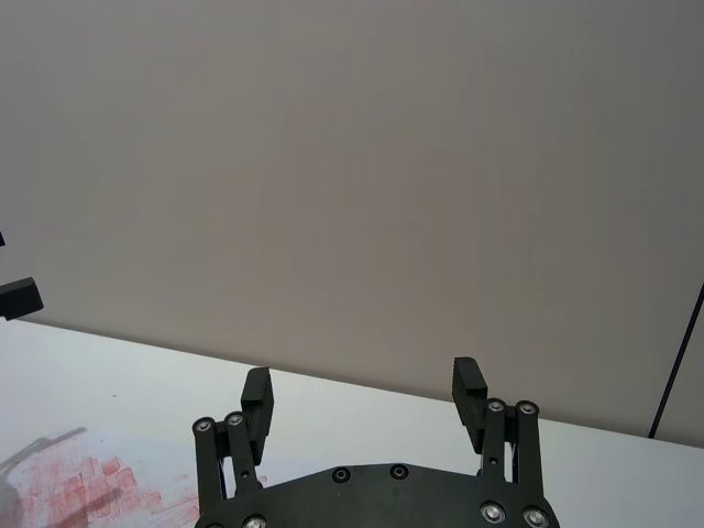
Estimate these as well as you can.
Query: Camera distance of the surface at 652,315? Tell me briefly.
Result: In camera coordinates, the surface at 652,315 has a depth of 360 mm.
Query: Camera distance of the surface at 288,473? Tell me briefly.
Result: In camera coordinates, the surface at 288,473 has a depth of 332 mm.
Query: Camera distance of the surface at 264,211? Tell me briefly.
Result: In camera coordinates, the surface at 264,211 has a depth of 407 mm.
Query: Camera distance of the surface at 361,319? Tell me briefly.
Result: In camera coordinates, the surface at 361,319 has a depth of 426 mm.
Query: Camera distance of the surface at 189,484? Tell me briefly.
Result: In camera coordinates, the surface at 189,484 has a depth of 317 mm.
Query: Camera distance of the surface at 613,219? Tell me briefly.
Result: In camera coordinates, the surface at 613,219 has a depth of 341 mm.
